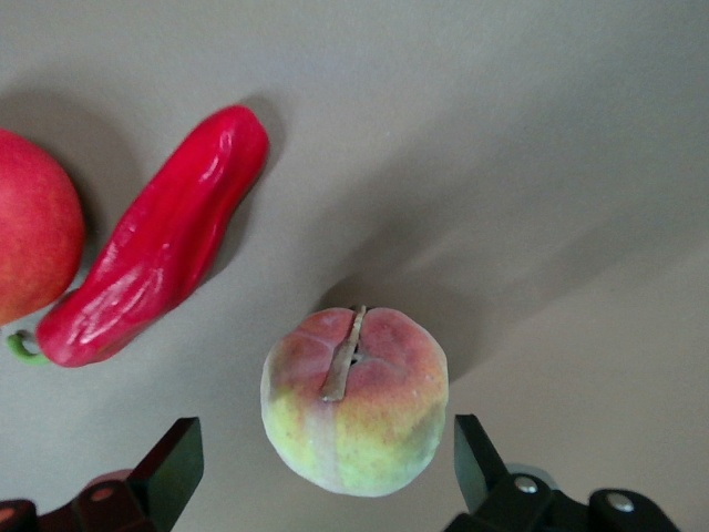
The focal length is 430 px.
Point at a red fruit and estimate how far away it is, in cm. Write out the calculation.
Position in the image: (33, 228)
Edges: (43, 150), (43, 307)
Apparent size = 307 − 150 = 157 px
True size ≈ 6.0 cm
Depth = focal length × true size / apparent size = 430 × 6.0 / 157 = 16.4 cm
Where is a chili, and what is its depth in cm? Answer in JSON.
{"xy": [162, 266], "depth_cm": 15.6}
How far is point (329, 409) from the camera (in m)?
0.153
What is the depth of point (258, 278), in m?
0.195
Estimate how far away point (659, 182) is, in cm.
17.3
